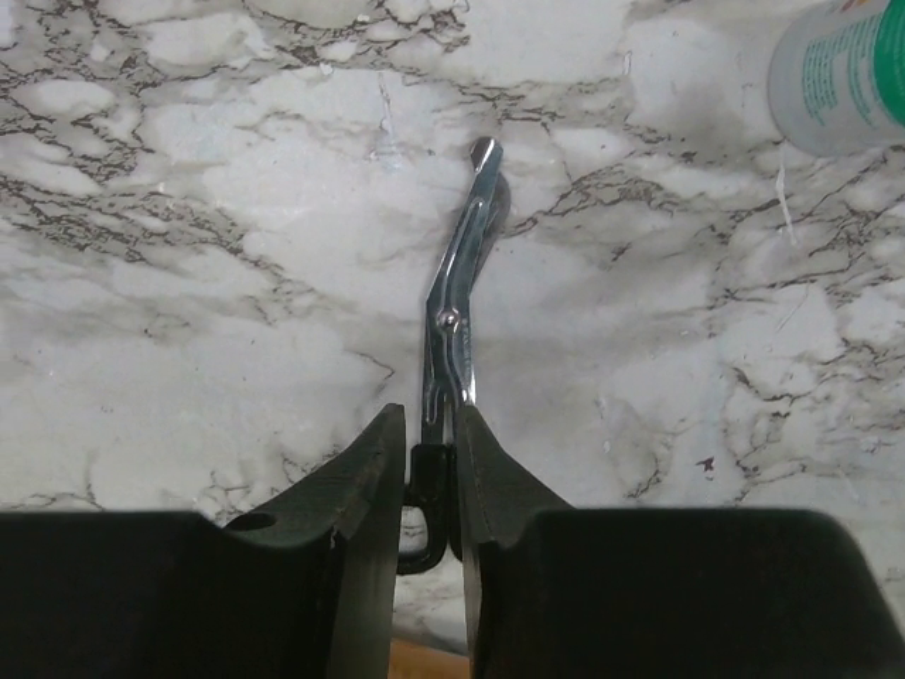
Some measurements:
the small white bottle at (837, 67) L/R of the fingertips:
Right
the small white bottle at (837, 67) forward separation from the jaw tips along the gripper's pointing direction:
67 millimeters
